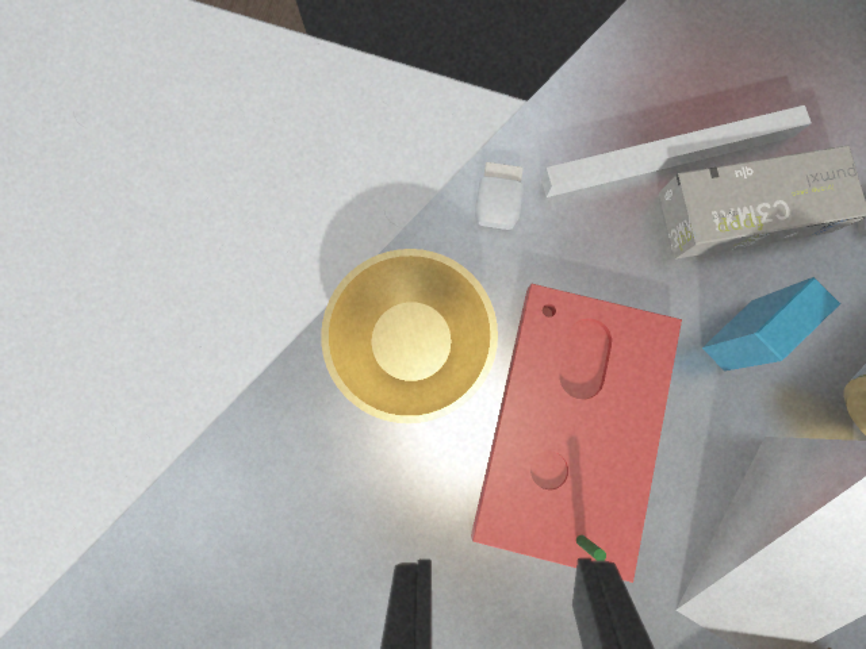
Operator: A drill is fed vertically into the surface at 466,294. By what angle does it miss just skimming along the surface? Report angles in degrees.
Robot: 33
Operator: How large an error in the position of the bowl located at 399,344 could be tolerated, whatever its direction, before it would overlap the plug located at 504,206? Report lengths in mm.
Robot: 35
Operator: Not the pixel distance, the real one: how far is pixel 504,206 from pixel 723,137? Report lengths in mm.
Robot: 116
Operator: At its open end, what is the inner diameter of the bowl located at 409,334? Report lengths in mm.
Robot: 75
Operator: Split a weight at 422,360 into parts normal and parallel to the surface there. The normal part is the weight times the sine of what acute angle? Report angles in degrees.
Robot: 90
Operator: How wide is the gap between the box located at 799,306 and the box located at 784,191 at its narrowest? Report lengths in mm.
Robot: 28
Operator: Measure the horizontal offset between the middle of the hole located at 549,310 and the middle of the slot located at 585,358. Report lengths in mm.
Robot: 29
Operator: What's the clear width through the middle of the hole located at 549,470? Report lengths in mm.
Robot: 18
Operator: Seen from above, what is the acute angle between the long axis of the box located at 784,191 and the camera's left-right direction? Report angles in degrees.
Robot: 10
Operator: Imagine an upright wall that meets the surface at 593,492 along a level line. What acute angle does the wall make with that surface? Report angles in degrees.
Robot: 90
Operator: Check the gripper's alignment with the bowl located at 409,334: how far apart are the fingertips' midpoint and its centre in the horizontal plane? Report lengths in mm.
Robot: 68
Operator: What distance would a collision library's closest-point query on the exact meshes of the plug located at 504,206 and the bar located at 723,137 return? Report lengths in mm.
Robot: 10
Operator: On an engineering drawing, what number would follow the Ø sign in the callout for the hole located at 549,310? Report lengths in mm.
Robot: 7
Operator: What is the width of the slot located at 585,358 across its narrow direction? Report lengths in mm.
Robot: 22
